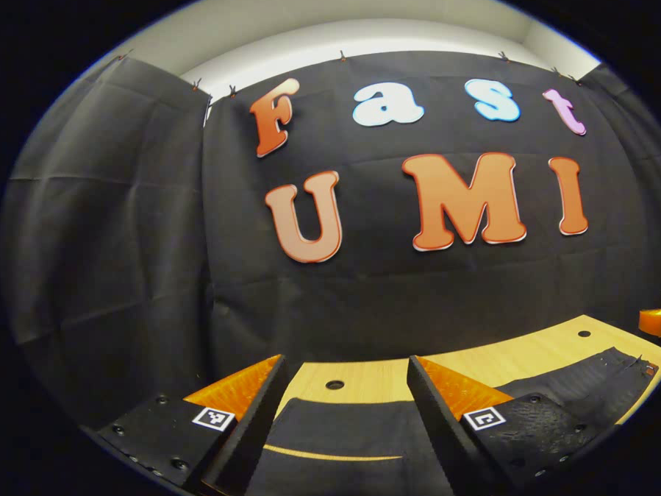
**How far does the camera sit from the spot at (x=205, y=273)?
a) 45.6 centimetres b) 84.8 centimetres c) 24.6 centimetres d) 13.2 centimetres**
b)

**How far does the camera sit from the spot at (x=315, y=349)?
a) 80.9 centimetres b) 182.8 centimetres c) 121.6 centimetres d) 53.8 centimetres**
a)

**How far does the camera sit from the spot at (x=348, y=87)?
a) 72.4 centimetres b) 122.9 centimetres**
a)

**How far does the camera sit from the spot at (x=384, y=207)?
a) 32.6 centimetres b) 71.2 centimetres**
b)

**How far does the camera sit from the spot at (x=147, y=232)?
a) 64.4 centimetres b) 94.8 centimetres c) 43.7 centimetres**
a)

